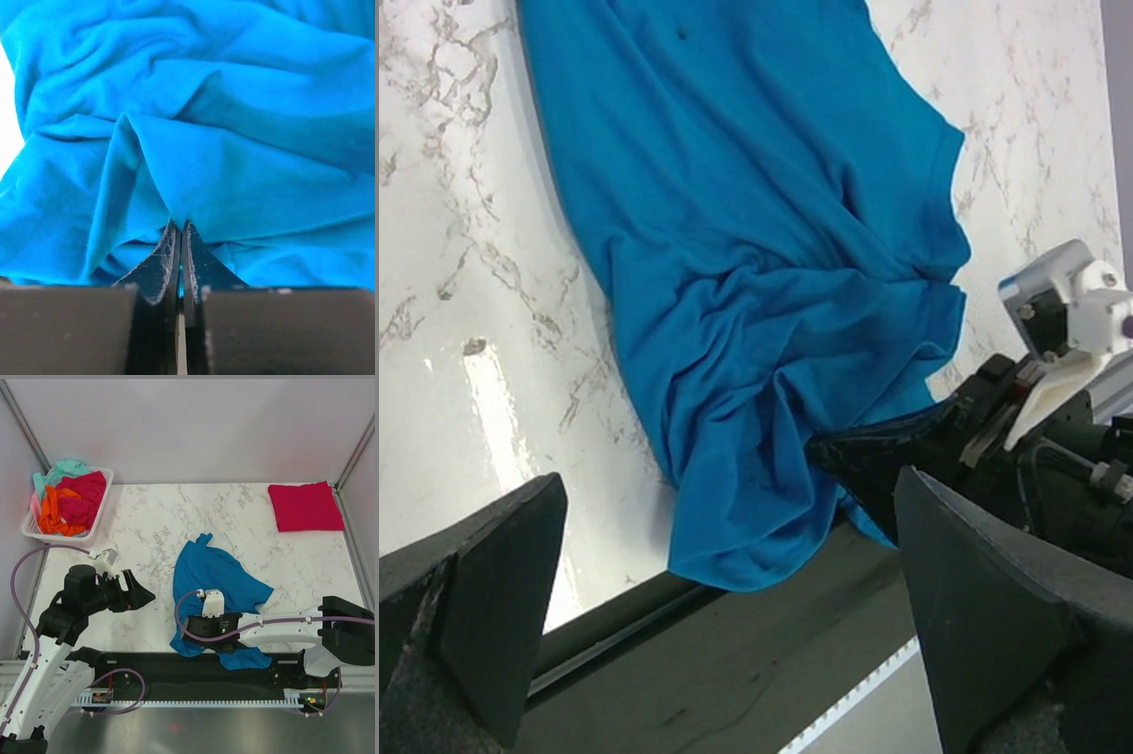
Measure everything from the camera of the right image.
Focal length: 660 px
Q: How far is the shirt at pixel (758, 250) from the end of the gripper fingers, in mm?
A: roughly 244 millimeters
